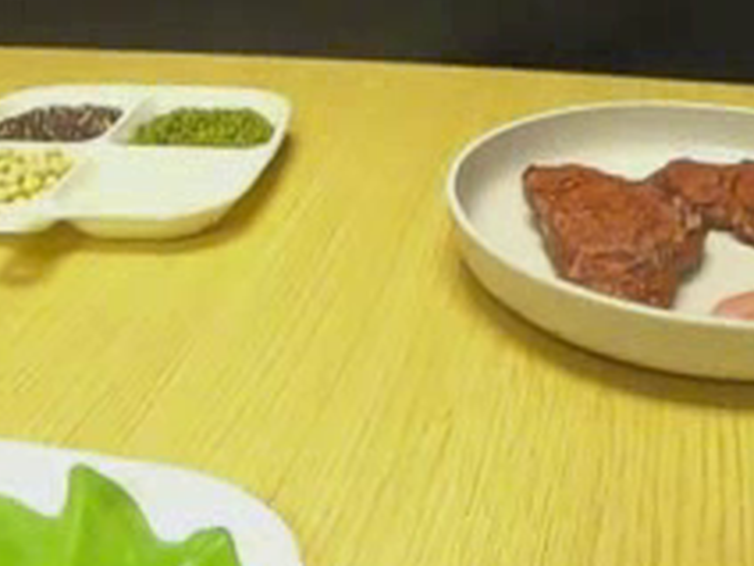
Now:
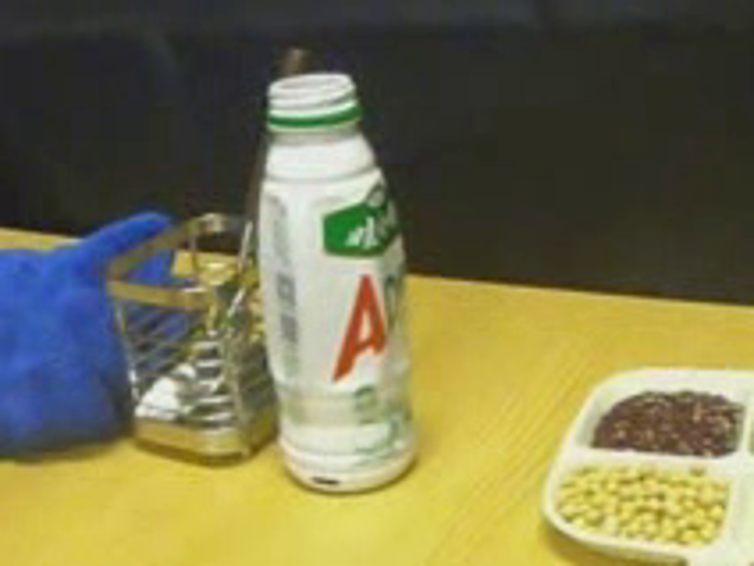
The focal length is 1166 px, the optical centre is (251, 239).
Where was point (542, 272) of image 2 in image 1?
[11, 33]
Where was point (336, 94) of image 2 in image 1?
out of view
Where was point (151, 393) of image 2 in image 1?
out of view
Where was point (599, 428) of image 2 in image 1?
out of view
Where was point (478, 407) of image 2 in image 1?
out of view
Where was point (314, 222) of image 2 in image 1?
out of view
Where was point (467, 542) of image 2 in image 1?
out of view
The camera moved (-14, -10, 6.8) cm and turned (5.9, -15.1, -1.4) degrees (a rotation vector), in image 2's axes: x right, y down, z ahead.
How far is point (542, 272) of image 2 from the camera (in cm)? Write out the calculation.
Match in image 1: (11, 33)
Lens distortion: too large to triangulate
Depth: about 72.3 cm
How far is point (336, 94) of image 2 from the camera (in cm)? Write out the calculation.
Match in image 1: out of view, so can't triangulate
Depth: about 47.6 cm
